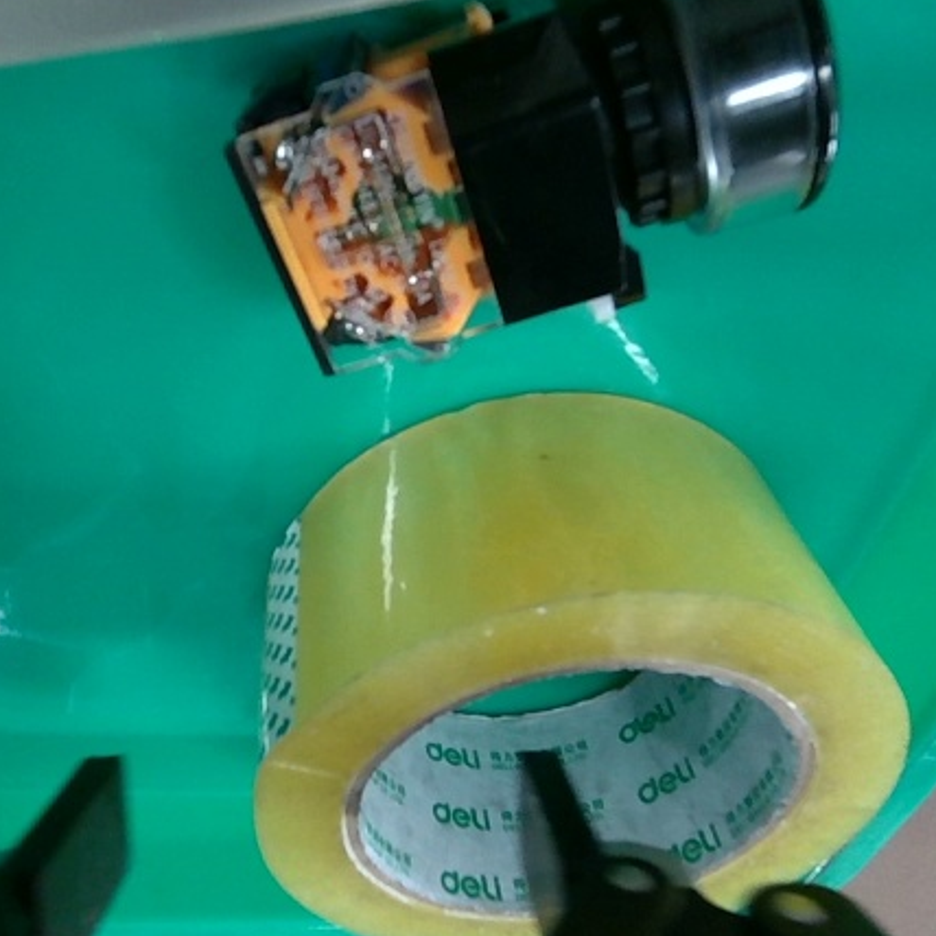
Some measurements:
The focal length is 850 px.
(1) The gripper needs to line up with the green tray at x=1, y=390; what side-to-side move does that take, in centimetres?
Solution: 5.2 centimetres to the left
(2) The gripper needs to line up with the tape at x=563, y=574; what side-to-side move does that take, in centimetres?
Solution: 3.7 centimetres to the right
